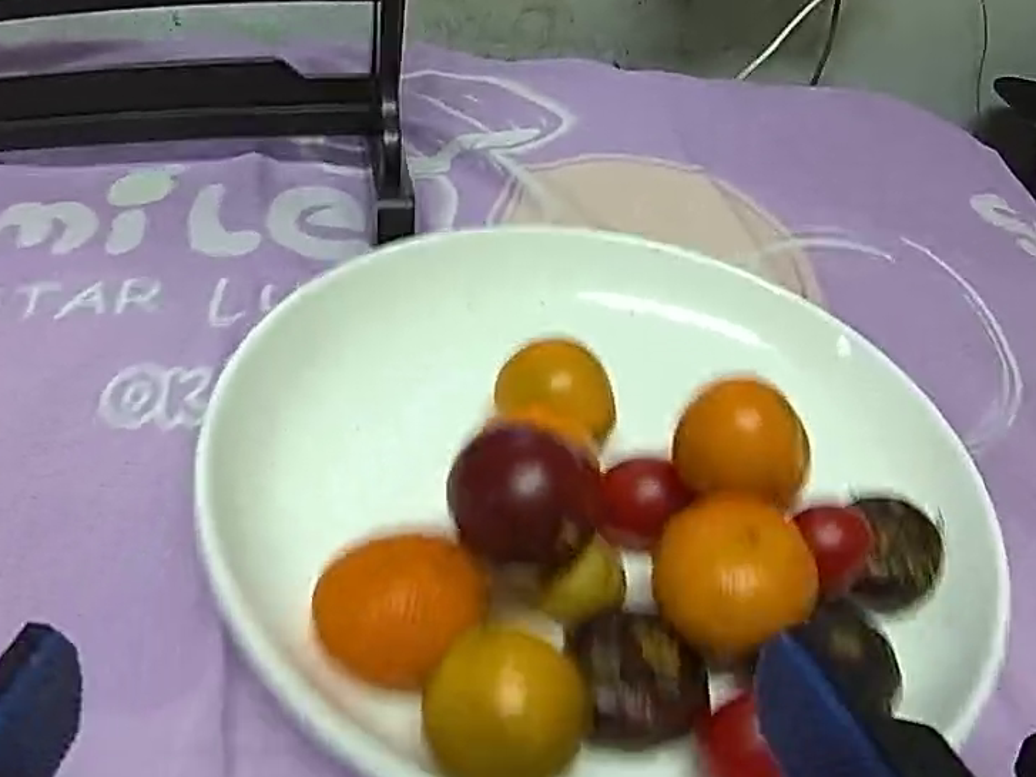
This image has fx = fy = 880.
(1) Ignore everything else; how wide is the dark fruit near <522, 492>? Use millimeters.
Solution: about 38 mm
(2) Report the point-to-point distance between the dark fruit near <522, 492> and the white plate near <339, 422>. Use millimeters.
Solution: about 97 mm
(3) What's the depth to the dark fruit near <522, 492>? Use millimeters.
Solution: about 205 mm
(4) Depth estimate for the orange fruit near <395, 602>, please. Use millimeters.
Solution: about 200 mm
